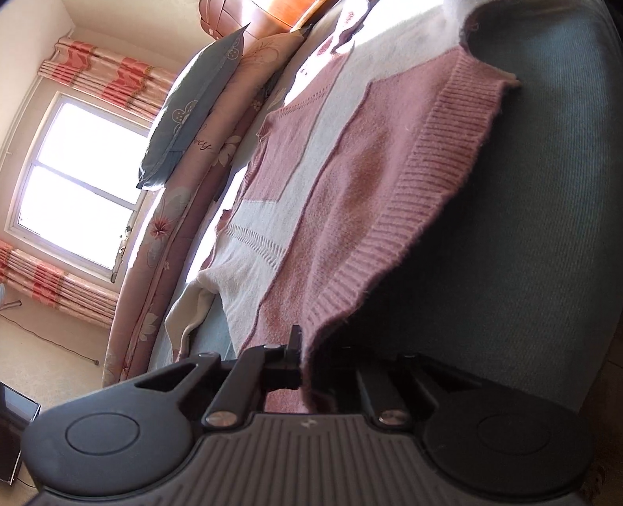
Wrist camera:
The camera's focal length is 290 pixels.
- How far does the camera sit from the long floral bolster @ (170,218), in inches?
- around 37.3 inches
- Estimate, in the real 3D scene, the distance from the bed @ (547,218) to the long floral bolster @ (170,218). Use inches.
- around 41.3 inches
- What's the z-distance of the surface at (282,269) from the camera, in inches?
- around 9.9 inches
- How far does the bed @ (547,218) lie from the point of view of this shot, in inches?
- around 3.4 inches
